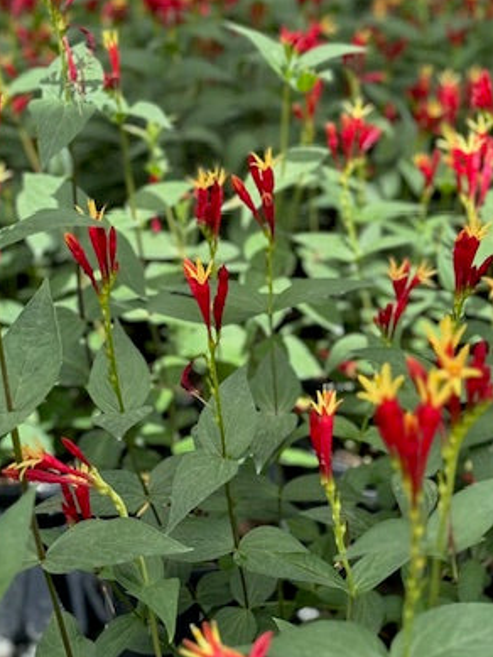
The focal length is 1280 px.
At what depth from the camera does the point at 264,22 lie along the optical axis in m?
2.20

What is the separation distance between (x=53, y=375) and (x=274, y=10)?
1287 millimetres

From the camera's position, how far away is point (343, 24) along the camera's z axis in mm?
2272

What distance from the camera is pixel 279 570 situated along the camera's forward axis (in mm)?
951

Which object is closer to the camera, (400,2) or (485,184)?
(485,184)

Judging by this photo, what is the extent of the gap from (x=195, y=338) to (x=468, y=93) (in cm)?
83

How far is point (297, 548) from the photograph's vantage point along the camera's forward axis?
958mm

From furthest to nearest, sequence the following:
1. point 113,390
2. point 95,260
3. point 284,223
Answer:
point 284,223 → point 95,260 → point 113,390

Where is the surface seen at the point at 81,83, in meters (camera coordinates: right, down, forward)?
(-0.14, -0.20, 1.05)

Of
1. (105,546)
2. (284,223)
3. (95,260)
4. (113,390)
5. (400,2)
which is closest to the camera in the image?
(105,546)

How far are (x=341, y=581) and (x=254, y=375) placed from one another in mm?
405

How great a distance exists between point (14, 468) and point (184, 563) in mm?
286

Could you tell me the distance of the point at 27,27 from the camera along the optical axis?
224 cm

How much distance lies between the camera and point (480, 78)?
1.25 metres

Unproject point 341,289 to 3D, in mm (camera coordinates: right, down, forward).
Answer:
(78, -32, 1037)

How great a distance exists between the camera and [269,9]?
217 cm

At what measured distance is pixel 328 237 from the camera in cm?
140

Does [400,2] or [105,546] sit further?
[400,2]

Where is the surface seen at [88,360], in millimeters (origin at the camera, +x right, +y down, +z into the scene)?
(-160, 32, 1310)

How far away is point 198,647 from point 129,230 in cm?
82

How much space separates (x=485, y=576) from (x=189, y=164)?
105 centimetres

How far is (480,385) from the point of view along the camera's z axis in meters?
0.67

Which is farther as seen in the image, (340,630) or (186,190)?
(186,190)
